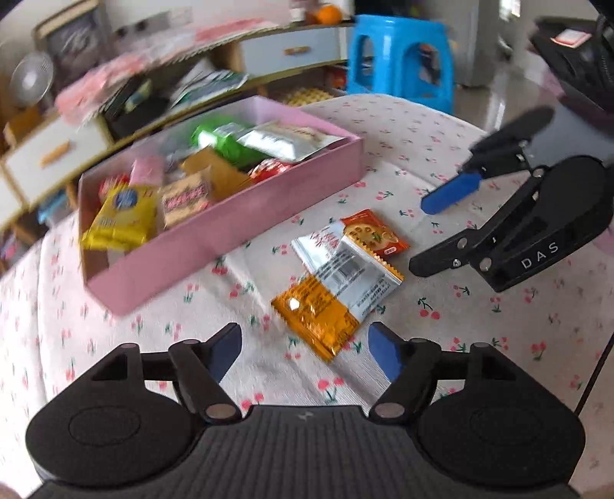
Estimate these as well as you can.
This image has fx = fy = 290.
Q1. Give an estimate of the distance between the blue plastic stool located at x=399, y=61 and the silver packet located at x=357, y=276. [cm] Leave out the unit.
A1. 91.2

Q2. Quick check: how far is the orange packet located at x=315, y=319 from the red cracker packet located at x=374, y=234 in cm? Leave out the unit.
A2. 8.1

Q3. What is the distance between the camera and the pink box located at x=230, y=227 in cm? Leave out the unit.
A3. 20.3

